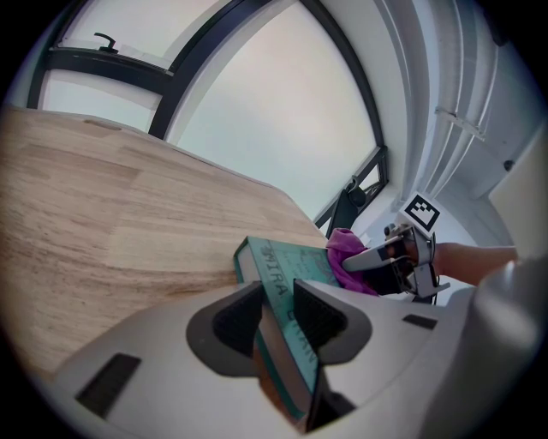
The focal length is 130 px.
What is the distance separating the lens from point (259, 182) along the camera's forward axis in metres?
0.464

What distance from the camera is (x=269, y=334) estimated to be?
0.085 m

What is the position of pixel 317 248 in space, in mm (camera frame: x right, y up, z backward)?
(79, -53, -221)

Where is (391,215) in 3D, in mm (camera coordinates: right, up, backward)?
(1975, 52, -1705)

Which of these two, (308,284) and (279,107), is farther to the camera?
(279,107)

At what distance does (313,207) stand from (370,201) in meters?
1.114

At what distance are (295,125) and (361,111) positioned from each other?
647 mm

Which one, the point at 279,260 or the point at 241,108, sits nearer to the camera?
the point at 279,260

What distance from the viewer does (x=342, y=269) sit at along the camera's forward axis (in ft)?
0.620

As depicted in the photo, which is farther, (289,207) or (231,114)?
(231,114)

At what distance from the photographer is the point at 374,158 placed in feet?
3.597

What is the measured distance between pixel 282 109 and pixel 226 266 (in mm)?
841

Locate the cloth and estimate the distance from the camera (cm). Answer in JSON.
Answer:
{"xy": [348, 255], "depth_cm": 19.6}

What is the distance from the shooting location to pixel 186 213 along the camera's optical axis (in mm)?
146

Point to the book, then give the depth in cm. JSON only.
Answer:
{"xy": [287, 266], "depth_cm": 13.5}

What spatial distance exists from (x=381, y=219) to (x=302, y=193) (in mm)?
1470

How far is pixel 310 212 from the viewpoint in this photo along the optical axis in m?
1.433

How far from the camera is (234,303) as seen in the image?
7.4 cm

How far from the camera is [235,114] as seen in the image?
550 millimetres
